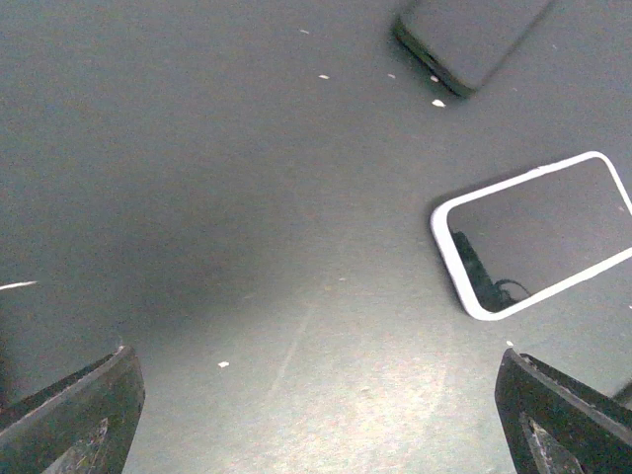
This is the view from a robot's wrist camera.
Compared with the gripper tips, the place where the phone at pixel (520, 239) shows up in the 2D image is higher.
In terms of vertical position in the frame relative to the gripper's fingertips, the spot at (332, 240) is further up.
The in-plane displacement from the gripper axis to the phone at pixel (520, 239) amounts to 131 mm to the right and 38 mm down.
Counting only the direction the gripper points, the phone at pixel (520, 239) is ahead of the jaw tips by 159 mm.
